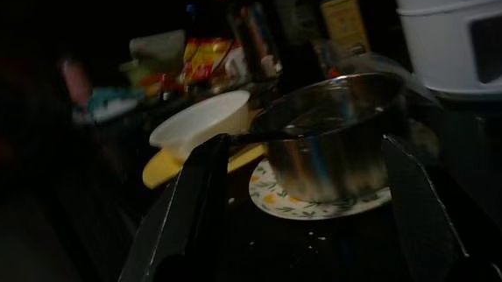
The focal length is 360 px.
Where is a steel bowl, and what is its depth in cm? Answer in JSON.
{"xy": [339, 117], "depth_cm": 40.0}
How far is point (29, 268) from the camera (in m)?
0.83
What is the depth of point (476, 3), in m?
0.36
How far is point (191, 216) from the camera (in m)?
0.07
